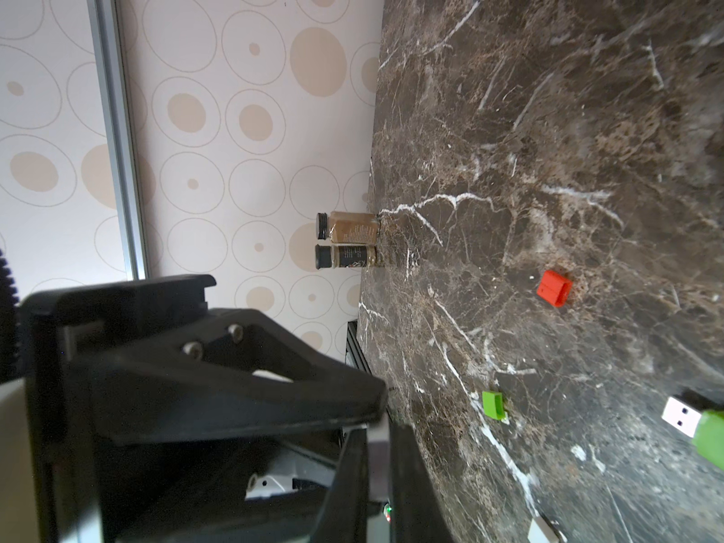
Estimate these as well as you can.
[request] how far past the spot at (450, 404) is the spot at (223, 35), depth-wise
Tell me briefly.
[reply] It's 211 millimeters deeper.
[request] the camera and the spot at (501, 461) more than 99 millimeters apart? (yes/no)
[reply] yes
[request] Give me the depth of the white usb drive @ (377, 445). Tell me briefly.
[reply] Estimated at 89 millimeters.
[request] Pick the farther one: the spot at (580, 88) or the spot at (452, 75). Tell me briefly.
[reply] That would be the spot at (452, 75).
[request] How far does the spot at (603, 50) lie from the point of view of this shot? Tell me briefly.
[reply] Estimated at 162 millimeters.
